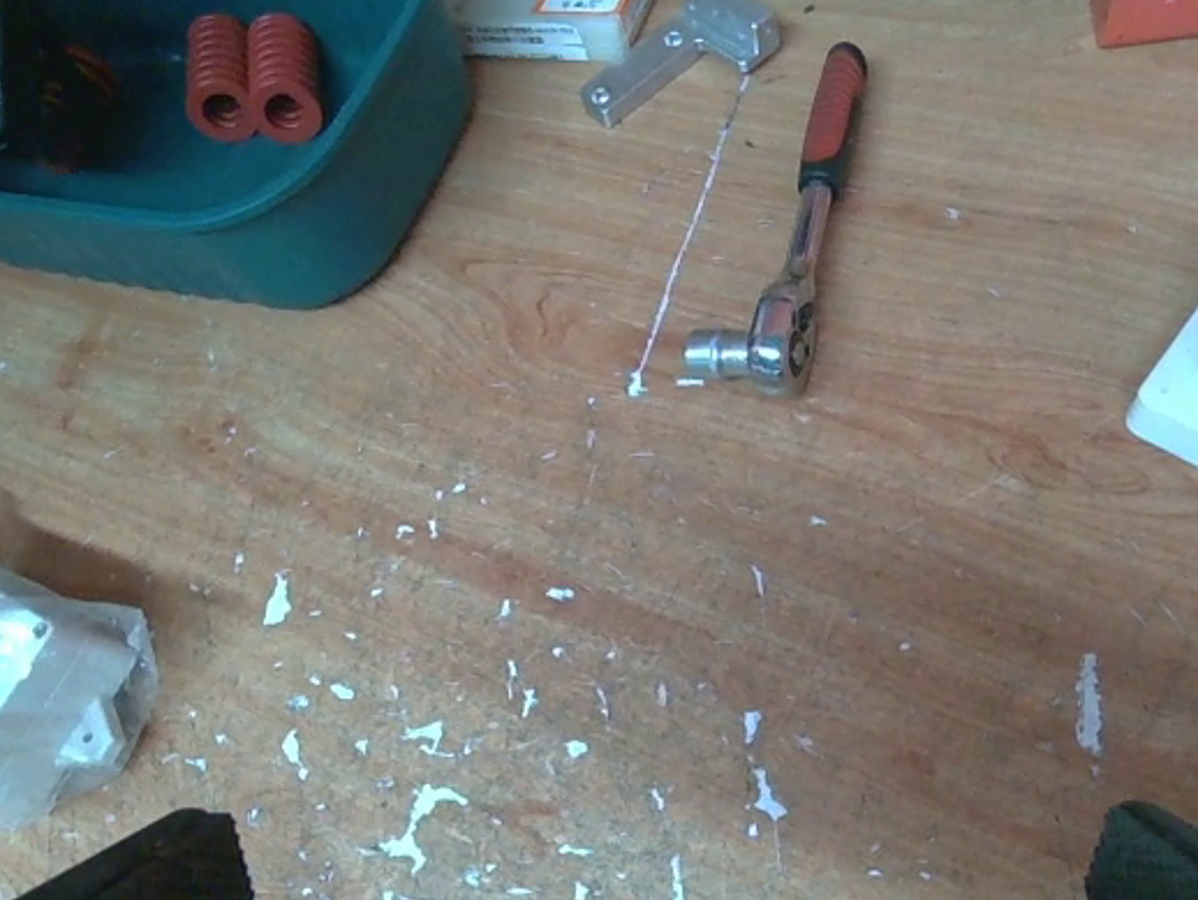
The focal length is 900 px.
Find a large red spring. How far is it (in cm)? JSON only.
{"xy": [283, 45], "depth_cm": 38.5}
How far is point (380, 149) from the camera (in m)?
0.320
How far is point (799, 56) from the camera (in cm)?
36.0
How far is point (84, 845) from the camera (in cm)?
28.2
